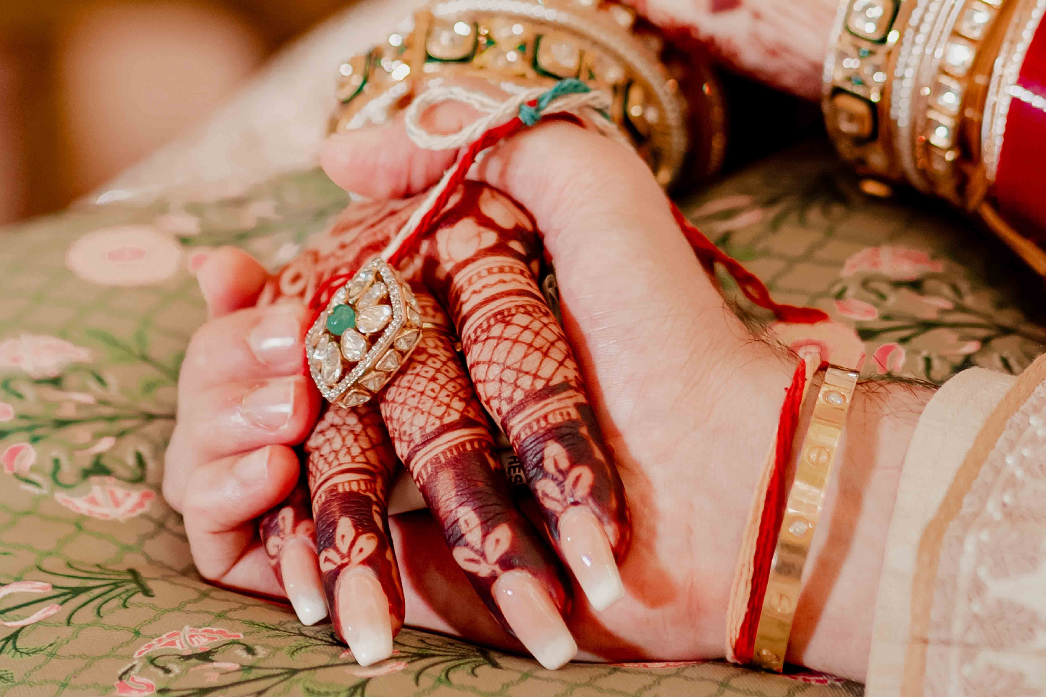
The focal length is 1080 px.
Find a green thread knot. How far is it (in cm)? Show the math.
Position in the image: (549, 96)
Endpoints: (520, 118), (581, 80)
Apparent size = √((581 - 520)² + (118 - 80)²) = 72 px
True size ≈ 1.6 cm
Depth = focal length × true size / apparent size = 1080 × 1.6 / 72 = 24.0 cm
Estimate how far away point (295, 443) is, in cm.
23.3
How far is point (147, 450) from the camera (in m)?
0.27
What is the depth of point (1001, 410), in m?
0.18
